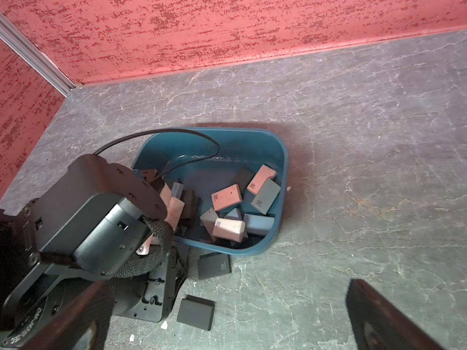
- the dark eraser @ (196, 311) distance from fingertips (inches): 9.7
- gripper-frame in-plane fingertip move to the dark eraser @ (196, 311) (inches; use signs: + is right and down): (-1.7, 8.1)
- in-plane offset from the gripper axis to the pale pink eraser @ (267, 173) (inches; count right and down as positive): (2.2, 3.6)
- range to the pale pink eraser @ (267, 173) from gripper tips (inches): 10.9
